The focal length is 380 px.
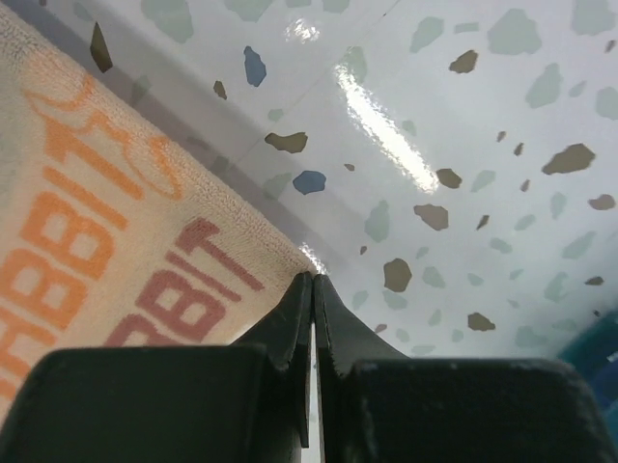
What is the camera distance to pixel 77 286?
0.155m

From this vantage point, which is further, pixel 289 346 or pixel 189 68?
pixel 189 68

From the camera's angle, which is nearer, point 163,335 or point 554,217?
point 163,335

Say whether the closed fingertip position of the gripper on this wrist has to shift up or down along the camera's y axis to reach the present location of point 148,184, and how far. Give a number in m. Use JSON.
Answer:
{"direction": "up", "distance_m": 0.037}

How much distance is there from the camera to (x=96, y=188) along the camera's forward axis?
5.54 inches

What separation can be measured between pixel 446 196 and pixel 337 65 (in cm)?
8.2

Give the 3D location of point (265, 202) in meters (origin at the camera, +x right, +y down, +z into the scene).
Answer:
(-0.026, -0.018, 0.188)

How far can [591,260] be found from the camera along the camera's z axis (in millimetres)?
208

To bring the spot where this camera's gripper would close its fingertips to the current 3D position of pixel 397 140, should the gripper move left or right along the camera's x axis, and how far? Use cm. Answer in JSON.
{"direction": "right", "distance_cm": 3.9}

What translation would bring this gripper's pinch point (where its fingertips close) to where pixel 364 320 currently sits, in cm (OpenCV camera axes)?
(2.9, 3.0, 7.0)

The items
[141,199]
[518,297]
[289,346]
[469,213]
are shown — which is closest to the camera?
[289,346]

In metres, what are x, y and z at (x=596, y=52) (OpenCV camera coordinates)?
(0.123, -0.081, 0.165)

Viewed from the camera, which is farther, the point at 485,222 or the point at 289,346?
the point at 485,222

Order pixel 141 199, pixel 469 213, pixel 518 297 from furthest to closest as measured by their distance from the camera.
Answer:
pixel 518 297, pixel 469 213, pixel 141 199

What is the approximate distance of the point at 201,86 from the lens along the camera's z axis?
0.544 feet

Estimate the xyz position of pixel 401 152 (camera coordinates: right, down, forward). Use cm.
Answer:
(4.0, -4.0, 18.1)

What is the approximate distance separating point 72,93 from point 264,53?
0.247ft

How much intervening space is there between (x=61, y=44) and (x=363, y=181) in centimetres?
14.3

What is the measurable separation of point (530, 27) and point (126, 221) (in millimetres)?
185

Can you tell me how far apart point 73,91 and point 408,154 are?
0.137 meters

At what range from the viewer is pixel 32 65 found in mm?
122

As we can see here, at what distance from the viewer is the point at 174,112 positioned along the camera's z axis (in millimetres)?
170

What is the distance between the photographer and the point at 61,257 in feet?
0.497

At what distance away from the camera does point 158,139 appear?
0.424 feet

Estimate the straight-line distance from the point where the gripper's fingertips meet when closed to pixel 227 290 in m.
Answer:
0.035

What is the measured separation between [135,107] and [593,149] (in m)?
0.216

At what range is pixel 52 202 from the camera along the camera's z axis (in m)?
0.144
